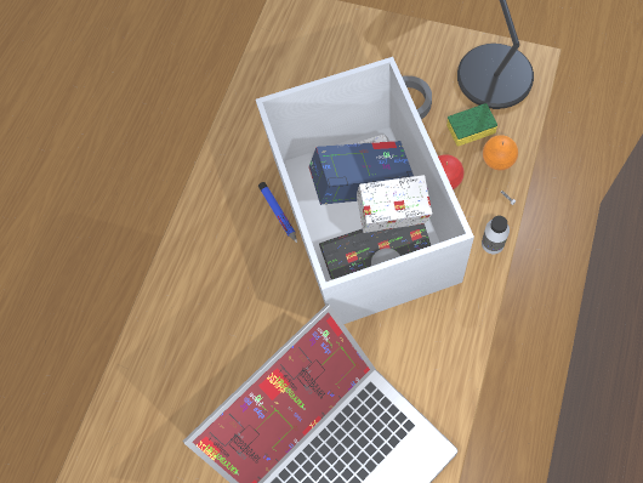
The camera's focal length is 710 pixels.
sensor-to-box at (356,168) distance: 1.29 m.
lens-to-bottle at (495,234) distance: 1.29 m.
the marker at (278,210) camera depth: 1.42 m.
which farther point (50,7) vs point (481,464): Point (50,7).
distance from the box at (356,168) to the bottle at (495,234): 0.28 m.
